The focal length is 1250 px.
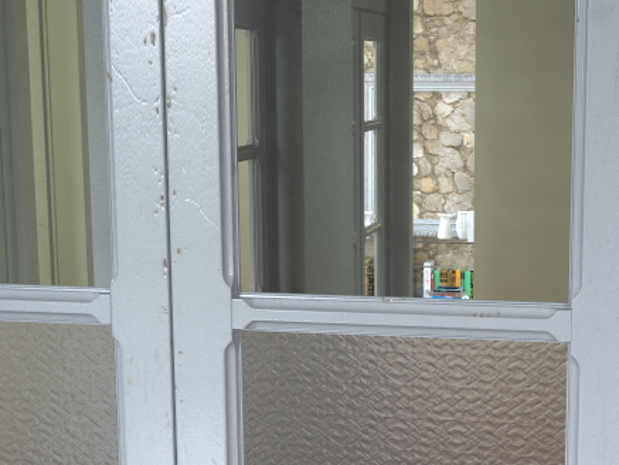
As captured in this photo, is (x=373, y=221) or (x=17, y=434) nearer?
(x=373, y=221)

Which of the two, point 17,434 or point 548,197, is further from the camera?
point 17,434

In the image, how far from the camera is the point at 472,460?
1.33 meters

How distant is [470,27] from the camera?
1274mm

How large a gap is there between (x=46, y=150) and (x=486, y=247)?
50 centimetres

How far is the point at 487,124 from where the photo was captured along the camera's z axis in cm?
128

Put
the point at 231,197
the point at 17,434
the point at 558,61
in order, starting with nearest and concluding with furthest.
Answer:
the point at 558,61 → the point at 231,197 → the point at 17,434

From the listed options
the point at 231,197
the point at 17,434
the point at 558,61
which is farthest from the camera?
the point at 17,434

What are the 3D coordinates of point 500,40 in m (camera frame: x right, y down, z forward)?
(0.19, -0.19, 1.27)

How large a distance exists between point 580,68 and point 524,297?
0.24 m

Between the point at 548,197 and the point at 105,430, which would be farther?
the point at 105,430

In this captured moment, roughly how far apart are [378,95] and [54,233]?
0.40m

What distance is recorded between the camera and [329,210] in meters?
1.34

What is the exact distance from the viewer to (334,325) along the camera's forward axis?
1342 mm

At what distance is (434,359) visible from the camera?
133 cm

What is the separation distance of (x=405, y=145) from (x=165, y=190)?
0.26 m

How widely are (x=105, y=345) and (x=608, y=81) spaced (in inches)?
24.5

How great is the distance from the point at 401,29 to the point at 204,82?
0.22 metres

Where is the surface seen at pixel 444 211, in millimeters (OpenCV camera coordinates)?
(141, -21, 1304)

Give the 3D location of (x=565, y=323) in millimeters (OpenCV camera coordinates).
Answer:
(263, 94, 1271)

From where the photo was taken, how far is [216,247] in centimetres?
136

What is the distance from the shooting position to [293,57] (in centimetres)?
132

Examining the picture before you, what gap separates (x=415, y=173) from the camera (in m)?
1.31
